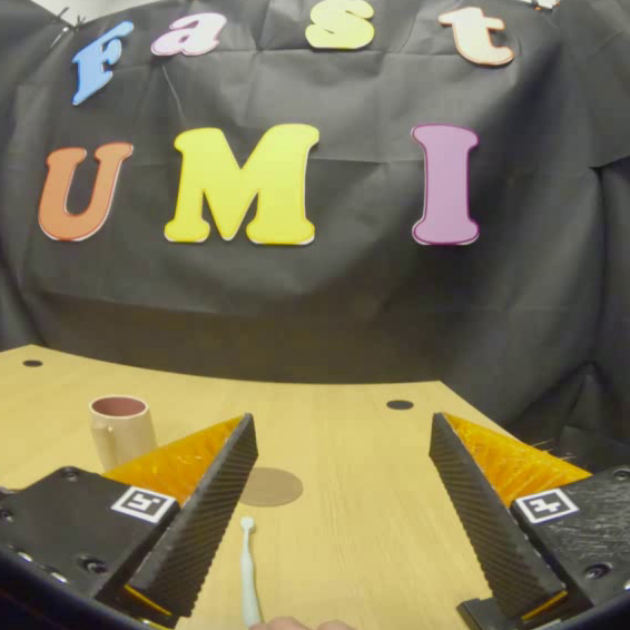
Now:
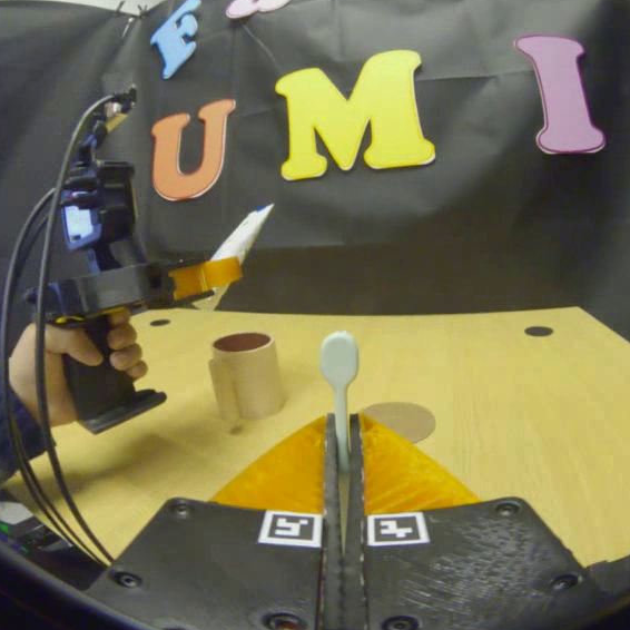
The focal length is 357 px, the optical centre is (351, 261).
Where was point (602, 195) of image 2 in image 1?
[469, 282]
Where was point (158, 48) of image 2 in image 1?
[77, 69]
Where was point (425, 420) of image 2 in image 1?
[292, 484]
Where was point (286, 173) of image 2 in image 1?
[169, 233]
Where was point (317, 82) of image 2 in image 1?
[215, 144]
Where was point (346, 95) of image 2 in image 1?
[240, 163]
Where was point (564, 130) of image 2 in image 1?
[441, 222]
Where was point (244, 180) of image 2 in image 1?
[126, 233]
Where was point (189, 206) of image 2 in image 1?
[70, 249]
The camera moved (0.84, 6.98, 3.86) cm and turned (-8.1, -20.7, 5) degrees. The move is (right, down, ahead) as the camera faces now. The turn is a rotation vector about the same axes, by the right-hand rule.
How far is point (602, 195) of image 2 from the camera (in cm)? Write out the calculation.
In image 1: (469, 282)
Lens distortion: too large to triangulate
Depth by eye ≈ 58.0 cm
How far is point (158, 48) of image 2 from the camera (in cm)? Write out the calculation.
In image 1: (77, 69)
Lens distortion: too large to triangulate
Depth by eye ≈ 90.6 cm
